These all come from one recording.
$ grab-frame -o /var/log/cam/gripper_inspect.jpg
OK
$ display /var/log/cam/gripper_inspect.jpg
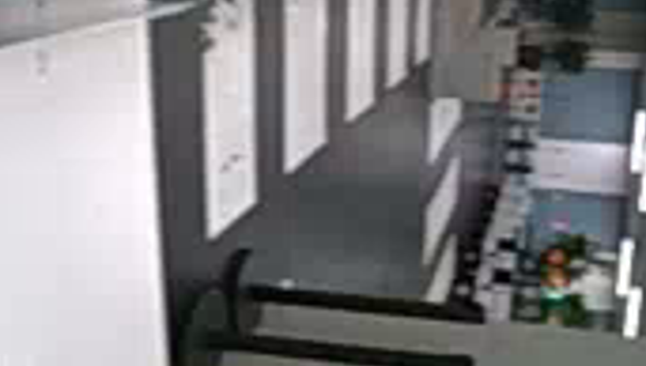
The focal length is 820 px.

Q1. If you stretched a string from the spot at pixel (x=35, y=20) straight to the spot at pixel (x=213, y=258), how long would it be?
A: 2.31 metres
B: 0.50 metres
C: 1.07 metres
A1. A

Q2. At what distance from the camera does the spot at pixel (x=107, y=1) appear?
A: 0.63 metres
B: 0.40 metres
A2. A

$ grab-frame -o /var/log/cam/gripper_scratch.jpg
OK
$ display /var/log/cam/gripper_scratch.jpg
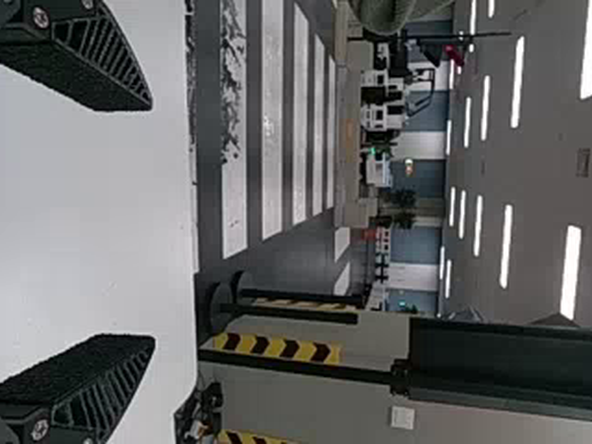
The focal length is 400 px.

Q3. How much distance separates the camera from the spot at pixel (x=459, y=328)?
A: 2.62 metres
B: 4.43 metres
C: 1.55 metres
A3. C

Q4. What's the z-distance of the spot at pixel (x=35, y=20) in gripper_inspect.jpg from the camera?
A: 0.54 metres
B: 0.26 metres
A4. A

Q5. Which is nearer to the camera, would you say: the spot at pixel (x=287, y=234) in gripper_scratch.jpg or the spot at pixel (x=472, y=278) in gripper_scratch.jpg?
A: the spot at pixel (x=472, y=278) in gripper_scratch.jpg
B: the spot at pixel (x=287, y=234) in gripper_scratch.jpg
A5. B

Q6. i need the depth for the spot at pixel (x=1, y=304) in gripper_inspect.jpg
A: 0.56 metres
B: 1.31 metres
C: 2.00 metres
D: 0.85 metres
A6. A

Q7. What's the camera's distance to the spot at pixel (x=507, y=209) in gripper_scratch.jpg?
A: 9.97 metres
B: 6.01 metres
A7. B

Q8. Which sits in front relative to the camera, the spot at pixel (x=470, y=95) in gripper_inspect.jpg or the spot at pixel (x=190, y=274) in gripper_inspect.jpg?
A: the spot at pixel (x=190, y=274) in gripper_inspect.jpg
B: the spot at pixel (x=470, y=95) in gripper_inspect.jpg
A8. A

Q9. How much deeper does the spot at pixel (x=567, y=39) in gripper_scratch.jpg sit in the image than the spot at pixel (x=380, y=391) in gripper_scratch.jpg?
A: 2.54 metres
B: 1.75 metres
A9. B

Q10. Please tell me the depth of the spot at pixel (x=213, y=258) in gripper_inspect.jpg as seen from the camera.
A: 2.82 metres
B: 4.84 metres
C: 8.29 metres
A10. A

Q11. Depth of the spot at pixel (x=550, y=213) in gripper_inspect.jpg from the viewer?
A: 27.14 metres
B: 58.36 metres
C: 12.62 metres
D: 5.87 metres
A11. C

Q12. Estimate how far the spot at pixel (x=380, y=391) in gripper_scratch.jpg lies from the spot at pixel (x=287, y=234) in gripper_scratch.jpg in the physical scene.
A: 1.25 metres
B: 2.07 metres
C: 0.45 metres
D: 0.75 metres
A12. B

